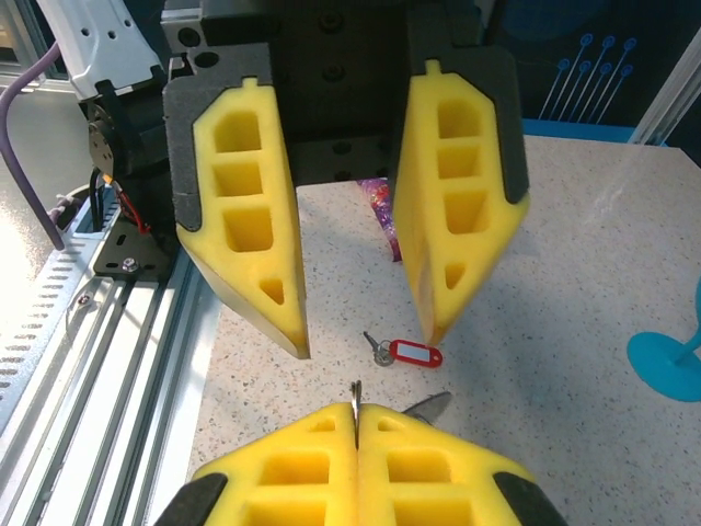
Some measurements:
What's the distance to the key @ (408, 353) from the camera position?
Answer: 38.4 cm
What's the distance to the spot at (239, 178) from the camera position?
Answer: 10.3 cm
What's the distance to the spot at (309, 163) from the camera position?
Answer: 15.2 cm
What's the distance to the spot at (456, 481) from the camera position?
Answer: 6.5 cm
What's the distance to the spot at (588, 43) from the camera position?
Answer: 66.3 cm
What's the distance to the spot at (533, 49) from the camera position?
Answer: 66.7 cm
